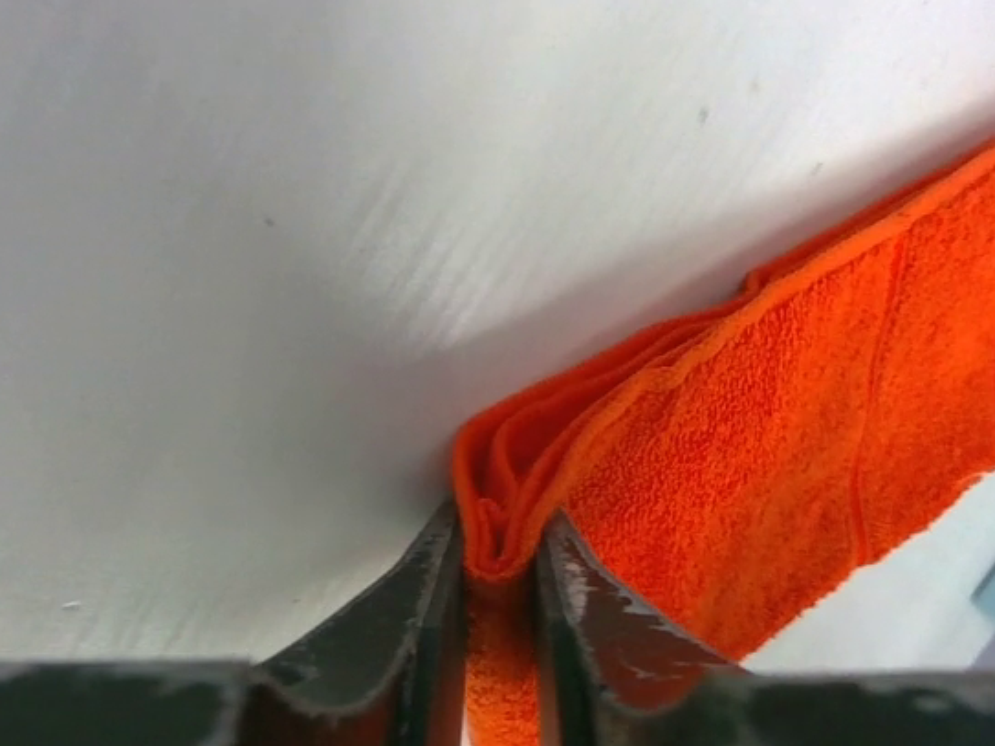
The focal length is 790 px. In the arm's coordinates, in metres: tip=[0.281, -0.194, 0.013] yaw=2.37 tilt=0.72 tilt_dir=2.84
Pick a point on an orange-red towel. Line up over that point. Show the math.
Orange-red towel: at (763, 440)
Where the gripper would land: (476, 500)
Gap right in the image ≈ 0.075 m
Gap up in the image ≈ -0.011 m (as if seen from straight overhead; perspective puts the point's pixel above the landing spot)
Image right, in the arm's axes = (cos(yaw), sin(yaw)) = (cos(2.37), sin(2.37)) = (-0.717, 0.697)
Image up, in the arm's axes = (-sin(yaw), cos(yaw)) = (-0.697, -0.717)
Move = gap right · image right + gap up · image up = 0.075 · (-0.717, 0.697) + (-0.011) · (-0.697, -0.717) = (-0.046, 0.060) m
Target = tip + move = (0.281, -0.194) + (-0.046, 0.060) = (0.235, -0.134) m
Length of the move = √((-0.046)² + 0.060²) = 0.076 m
Lined up before moving (within 0.02 m)? 0.076 ≥ 0.02, so no
